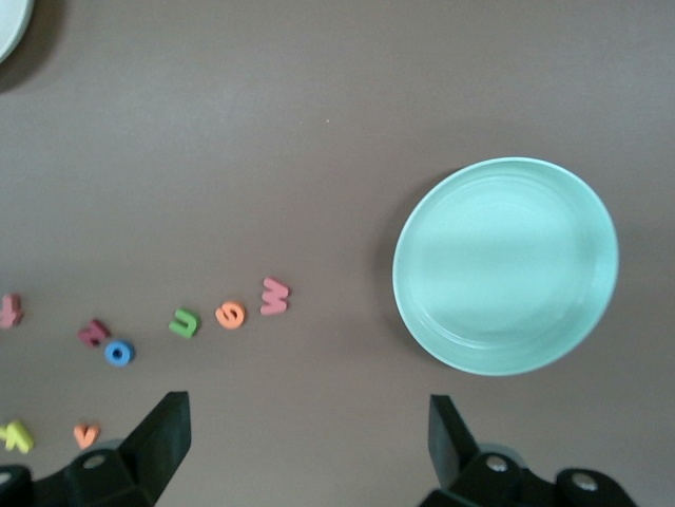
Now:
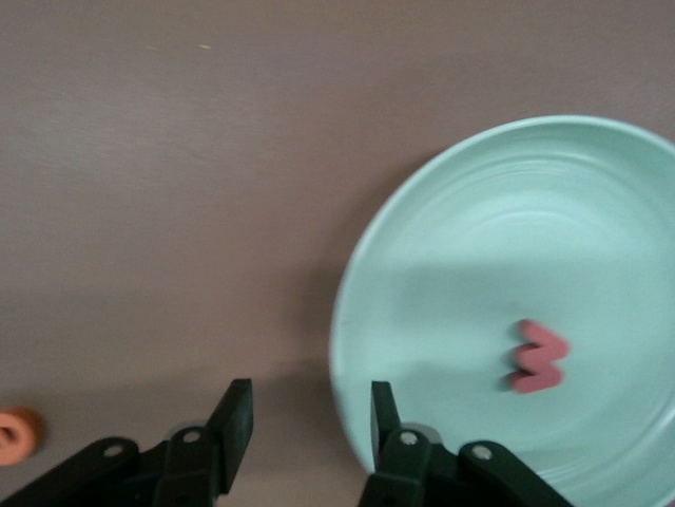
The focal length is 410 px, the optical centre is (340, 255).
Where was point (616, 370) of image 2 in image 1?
[544, 289]
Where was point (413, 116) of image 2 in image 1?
[434, 153]
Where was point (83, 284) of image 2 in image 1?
[264, 241]
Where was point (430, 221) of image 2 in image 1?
[442, 209]
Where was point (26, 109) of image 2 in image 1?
[238, 154]
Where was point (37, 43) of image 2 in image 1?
[244, 121]
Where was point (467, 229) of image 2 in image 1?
[462, 213]
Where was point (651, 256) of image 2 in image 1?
[565, 227]
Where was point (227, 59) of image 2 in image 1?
[337, 125]
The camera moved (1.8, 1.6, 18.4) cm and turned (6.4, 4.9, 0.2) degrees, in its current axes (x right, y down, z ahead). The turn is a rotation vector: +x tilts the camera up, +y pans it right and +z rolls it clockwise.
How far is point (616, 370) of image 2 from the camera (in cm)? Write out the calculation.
Same point in image 1: (544, 289)
Lens distortion: small
With the camera's turn undone = (544, 289) rotated by (-6.4, -4.9, -0.2) degrees = (505, 333)
Disparity in x = 505 − 616 = -111 px
Pixels from centre = 505 − 340 = 165 px
Depth = (focal length × move right − pixels from centre × move ahead) ÷ disparity = (410 × 1.8 − 165 × 18.4) ÷ (-111) = (738 − 3036) ÷ (-111) = -2298 ÷ (-111) = 20.7 cm
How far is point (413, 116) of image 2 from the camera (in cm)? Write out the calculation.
Same point in image 1: (434, 153)
Lens distortion: small
With the camera's turn undone = (434, 153) rotated by (-6.4, -4.9, -0.2) degrees = (396, 201)
Disparity in y = 201 − 116 = 85 px
Pixels from centre = 201 − 255 = -54 px
Depth = (focal length × move down − pixels from centre × move ahead) ÷ disparity = (410 × 1.6 − (-54) × 18.4) ÷ 85 = (656 − (-993.6)) ÷ 85 = 1649.6 ÷ 85 = 19.4 cm
